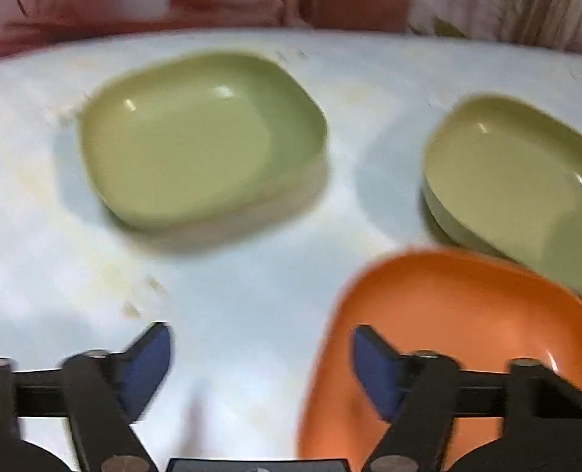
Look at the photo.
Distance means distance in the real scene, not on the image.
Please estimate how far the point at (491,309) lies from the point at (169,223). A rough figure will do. 7 inches
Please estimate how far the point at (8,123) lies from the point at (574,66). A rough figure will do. 22 inches
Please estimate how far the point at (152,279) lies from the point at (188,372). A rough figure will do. 2 inches
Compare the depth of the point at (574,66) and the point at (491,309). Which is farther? the point at (574,66)
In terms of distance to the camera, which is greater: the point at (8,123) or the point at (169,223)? the point at (8,123)
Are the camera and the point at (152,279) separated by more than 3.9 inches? yep
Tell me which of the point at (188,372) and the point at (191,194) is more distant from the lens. the point at (191,194)
